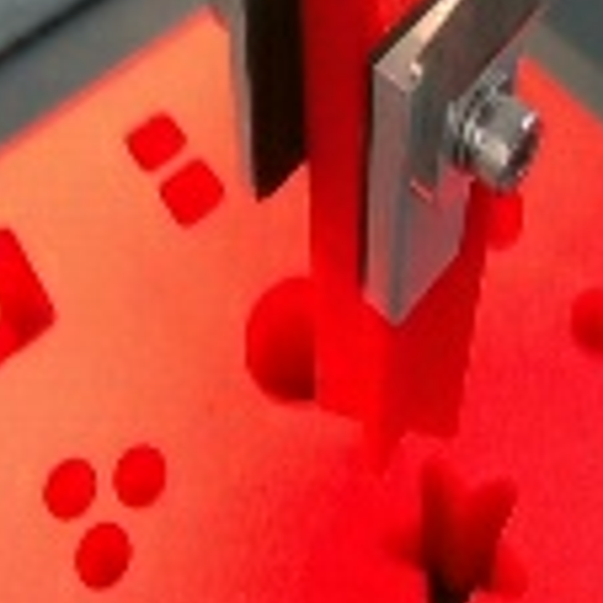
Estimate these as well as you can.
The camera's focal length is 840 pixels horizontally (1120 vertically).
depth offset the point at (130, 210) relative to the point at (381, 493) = 5.7cm
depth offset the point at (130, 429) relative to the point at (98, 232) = -3.8cm
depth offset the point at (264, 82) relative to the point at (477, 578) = -10.0cm
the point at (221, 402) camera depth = 23.9cm
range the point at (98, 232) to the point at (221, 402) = 6.8cm
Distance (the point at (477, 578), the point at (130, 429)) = 10.6cm
